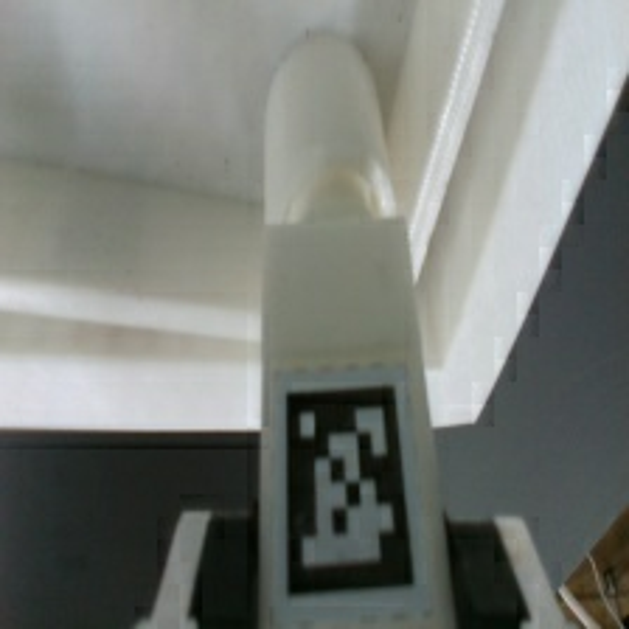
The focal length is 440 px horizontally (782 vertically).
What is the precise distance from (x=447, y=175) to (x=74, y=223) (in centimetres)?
10.0

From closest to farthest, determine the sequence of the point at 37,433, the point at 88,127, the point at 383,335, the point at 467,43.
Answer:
the point at 383,335 < the point at 467,43 < the point at 88,127 < the point at 37,433

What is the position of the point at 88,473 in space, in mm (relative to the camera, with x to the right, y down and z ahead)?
(-102, 41, 197)

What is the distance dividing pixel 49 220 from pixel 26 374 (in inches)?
0.99

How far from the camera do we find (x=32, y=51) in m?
0.111

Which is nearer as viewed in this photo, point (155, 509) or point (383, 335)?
point (383, 335)

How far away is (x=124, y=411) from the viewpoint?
0.133 meters

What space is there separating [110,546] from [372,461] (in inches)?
7.95

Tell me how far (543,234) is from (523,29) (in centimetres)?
3.4

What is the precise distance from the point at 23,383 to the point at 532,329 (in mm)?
179

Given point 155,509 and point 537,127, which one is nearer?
point 537,127

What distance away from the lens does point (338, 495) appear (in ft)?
0.226

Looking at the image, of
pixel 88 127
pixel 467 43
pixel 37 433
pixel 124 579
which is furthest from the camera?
pixel 124 579

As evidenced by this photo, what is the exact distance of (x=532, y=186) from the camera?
0.111 metres

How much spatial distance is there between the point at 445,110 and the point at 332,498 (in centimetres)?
6.3

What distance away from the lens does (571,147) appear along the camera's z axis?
10.6cm

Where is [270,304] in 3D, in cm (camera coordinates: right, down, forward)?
(-0.8, 0.0, 7.7)

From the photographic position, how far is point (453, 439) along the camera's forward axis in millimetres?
211

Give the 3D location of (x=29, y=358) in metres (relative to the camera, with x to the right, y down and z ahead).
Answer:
(-0.079, 0.007, 0.121)

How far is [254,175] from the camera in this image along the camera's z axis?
0.437 feet

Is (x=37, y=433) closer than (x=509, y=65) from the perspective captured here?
No

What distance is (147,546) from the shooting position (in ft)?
0.758

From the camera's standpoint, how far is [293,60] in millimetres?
115
